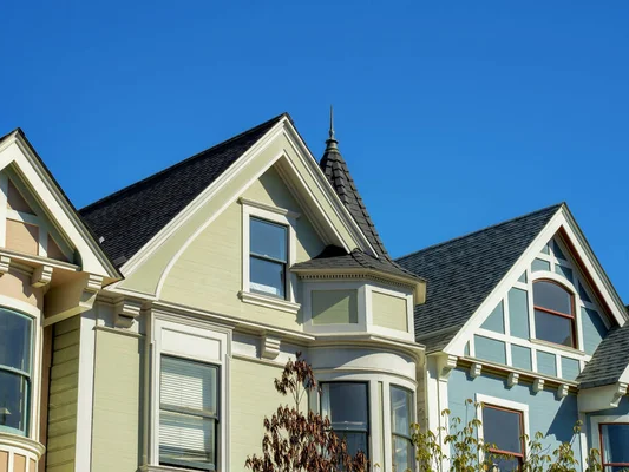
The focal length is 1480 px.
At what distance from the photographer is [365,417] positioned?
25.1 meters

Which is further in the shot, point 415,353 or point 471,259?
point 471,259

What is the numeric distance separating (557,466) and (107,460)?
700 centimetres

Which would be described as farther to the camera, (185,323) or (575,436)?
(575,436)

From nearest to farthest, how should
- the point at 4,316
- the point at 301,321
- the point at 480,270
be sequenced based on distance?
the point at 4,316
the point at 301,321
the point at 480,270

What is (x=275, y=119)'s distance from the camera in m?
26.2

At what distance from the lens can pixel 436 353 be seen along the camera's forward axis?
2726 cm

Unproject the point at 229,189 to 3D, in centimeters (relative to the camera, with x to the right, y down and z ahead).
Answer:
(-145, -80, 2529)

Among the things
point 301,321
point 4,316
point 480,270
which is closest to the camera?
point 4,316

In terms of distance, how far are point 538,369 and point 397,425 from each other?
15.4 feet

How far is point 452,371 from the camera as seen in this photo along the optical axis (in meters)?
27.7

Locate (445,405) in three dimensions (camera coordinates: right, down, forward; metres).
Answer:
(2.41, 3.11, 27.21)

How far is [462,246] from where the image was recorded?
32767 mm

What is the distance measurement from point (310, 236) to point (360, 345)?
230 centimetres

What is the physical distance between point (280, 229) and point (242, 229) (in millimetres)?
965

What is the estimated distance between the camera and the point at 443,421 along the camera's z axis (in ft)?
88.9

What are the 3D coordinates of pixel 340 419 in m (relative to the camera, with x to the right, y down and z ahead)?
(0.44, 3.11, 25.06)

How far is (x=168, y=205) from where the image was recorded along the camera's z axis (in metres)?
25.2

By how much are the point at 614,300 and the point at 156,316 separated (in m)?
11.6

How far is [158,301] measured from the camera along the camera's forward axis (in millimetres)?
23464

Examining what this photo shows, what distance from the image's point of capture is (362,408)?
25.2 meters

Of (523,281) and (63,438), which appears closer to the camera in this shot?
(63,438)

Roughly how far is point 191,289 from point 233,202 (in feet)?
6.46
